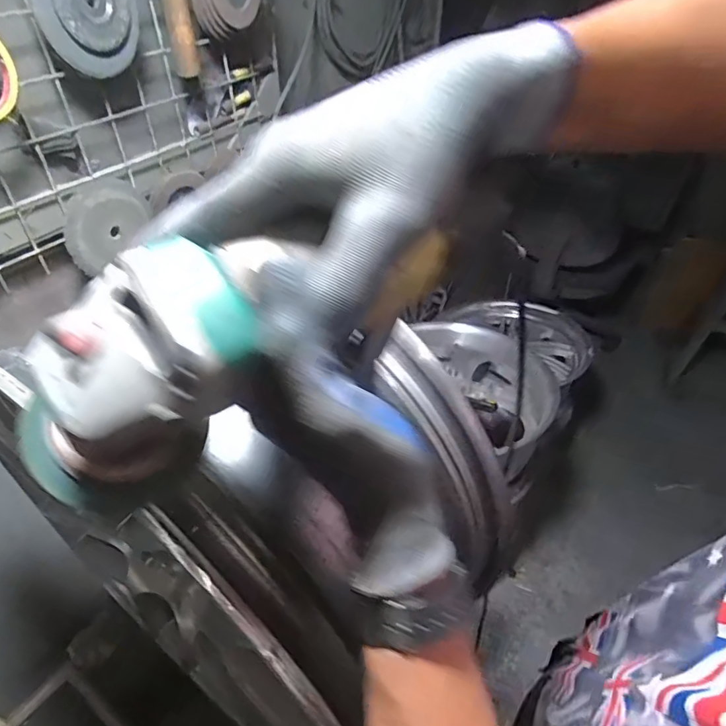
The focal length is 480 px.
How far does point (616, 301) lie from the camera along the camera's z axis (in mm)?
1880

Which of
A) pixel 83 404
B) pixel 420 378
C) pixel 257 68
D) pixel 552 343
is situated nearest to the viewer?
pixel 83 404

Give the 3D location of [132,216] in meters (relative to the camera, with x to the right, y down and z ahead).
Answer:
(-0.305, -0.188, 0.624)

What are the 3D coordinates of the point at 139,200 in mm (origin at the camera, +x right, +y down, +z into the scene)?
(-298, -211, 635)

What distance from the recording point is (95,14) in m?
0.516

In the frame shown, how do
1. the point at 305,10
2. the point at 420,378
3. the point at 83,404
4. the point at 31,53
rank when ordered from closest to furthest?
the point at 83,404, the point at 420,378, the point at 31,53, the point at 305,10

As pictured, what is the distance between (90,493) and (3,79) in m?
0.460

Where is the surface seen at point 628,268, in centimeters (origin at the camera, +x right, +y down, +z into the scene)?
(86.2, -29.7, 176.4)

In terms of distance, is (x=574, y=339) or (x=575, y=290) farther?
(x=575, y=290)

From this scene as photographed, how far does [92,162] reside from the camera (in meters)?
0.590

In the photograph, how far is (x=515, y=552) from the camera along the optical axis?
1.358m

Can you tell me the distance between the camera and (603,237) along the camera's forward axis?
1.661 metres

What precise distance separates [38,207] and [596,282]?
1724 mm

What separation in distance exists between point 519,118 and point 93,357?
0.215m

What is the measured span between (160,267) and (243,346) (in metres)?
0.049

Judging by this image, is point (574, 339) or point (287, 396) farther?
point (574, 339)

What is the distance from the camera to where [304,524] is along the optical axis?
1.024 feet

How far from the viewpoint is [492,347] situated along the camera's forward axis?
1.253m

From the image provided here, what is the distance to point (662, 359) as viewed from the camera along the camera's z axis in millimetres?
1958

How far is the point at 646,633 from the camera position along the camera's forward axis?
30.8cm

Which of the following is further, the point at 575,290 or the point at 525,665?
the point at 575,290

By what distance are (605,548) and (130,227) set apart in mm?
1379

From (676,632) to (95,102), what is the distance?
72.6 cm
